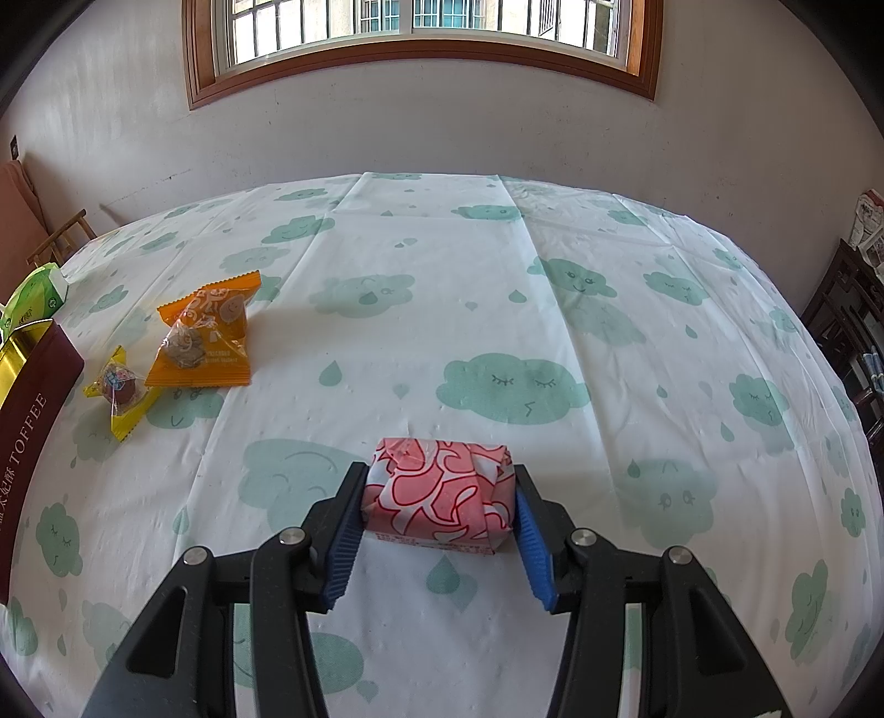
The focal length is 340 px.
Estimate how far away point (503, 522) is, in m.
0.094
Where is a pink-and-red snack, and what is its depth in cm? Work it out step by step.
Location: (443, 495)
Edge pixels: (364, 488), (514, 501)
Size in the image = sqrt((514 - 364)^2 + (501 - 488)^2) = 151 px
Real size ≈ 4.7 cm
Distance from the camera = focal length * real size / size in the image = 340 * 4.7 / 151 = 10.6 cm
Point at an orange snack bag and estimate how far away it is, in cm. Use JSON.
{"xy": [204, 345], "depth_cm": 14.7}
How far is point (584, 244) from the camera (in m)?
0.258
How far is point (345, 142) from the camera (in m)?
0.837
